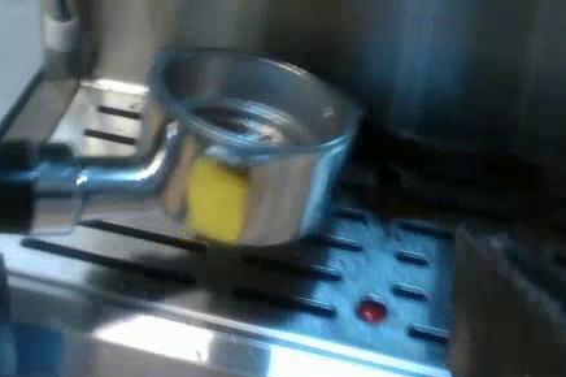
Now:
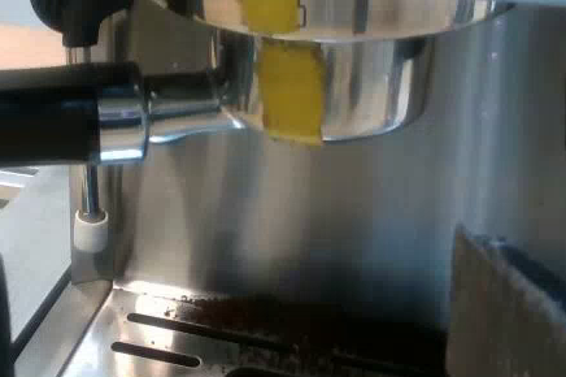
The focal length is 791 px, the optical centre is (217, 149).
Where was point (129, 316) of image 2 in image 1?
[97, 108]
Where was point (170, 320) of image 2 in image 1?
[135, 112]
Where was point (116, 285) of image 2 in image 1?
[84, 82]
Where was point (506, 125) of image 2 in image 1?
out of view
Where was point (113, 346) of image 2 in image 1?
[85, 131]
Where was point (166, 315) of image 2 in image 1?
[132, 108]
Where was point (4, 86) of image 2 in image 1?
moved
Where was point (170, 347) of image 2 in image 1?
[135, 134]
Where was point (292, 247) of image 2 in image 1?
[244, 46]
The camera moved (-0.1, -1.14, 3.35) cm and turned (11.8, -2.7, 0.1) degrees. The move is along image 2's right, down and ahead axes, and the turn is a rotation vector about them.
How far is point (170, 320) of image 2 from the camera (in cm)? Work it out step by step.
In image 1: (135, 112)
Lens distortion: small
Without the rotation = (135, 112) rotated by (-11.8, 2.7, -0.1) degrees = (172, 276)
Shift in y = 276 - 320 = -44 px
Pixels from centre = 276 - 149 = 127 px
Depth = (focal length · move down - pixels from centre · move ahead) / shift = (791 · (-1.14) - 127 · 3.35) / (-44) = (-901.74 - 425.45) / (-44) = -1327.19 / (-44) = 30.2 cm
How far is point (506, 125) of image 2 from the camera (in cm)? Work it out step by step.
In image 1: out of view, so can't triangulate
Depth ≈ 25.3 cm
